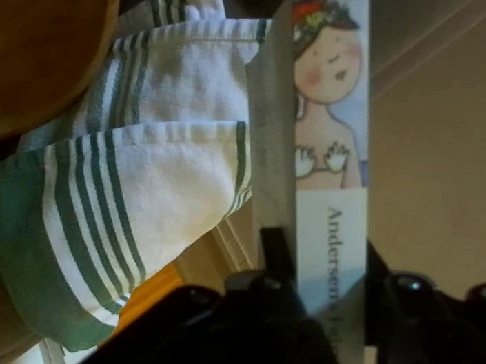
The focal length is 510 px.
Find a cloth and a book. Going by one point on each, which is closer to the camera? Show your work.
Cloth: at (120, 180), depth ≈ 35.4 cm
Book: at (307, 67), depth ≈ 12.5 cm
Comparison: 12.5 < 35.4
Answer: book
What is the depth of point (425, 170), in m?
1.297
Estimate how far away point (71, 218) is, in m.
0.361
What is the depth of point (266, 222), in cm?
18.1
